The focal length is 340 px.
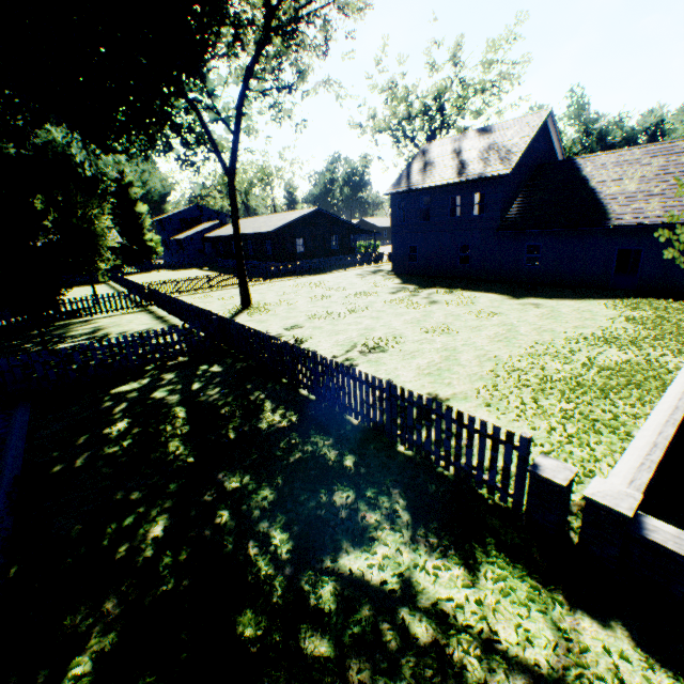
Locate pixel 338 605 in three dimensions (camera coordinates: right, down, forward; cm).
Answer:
(-4, 298, 387)

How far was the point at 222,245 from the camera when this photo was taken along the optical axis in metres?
50.1

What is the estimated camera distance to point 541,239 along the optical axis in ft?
71.7

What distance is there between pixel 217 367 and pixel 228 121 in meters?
18.3

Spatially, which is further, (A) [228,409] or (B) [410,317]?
(B) [410,317]

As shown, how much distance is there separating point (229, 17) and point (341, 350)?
15.6m

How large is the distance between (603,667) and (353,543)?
2728 mm

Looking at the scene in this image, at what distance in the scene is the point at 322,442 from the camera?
690 centimetres

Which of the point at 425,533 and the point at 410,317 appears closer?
the point at 425,533

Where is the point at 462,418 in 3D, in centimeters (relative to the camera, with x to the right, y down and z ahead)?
(185, 118, 527)

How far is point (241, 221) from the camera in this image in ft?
171

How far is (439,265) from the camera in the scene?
2812cm

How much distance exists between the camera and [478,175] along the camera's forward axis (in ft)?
78.4

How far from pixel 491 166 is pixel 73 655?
28.6 metres

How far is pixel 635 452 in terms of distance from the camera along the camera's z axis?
4.80 m

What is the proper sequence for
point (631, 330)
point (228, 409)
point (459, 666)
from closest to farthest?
point (459, 666)
point (228, 409)
point (631, 330)

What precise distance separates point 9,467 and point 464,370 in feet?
34.9

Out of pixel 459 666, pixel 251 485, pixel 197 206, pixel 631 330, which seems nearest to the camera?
pixel 459 666

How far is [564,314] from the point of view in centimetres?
1488

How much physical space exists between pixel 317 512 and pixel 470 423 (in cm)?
268

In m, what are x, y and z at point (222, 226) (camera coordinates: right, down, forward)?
(-19.48, -18.96, 55.91)

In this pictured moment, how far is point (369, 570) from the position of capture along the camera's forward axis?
14.0ft

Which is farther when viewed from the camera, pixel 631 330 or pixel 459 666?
pixel 631 330
